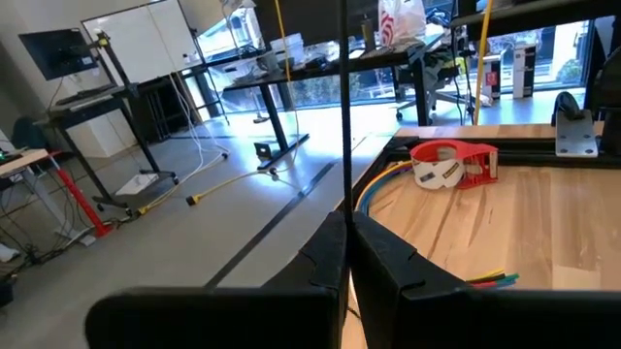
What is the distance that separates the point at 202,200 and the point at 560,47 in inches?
134.04

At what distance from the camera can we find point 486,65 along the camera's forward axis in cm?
281.8

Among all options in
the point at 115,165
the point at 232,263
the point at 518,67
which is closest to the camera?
the point at 232,263

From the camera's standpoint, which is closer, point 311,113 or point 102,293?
point 102,293

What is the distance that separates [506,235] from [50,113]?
120.97 inches

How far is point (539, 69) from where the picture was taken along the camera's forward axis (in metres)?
2.84

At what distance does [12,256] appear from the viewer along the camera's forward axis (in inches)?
98.58

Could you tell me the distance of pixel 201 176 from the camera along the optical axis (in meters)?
3.19

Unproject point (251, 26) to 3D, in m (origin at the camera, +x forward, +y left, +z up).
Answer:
(3.542, 0.698, 1.714)

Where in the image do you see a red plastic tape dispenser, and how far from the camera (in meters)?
[454, 162], 0.503 meters

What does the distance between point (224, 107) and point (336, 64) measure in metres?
3.10

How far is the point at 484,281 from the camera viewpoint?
0.34 metres

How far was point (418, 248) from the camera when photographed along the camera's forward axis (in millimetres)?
424

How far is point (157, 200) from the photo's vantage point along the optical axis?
2.90 metres

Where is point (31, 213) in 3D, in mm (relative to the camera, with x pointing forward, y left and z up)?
(2790, 2535, -326)

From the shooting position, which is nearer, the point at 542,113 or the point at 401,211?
the point at 401,211

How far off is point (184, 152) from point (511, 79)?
3651 millimetres

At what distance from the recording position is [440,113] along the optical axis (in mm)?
2722
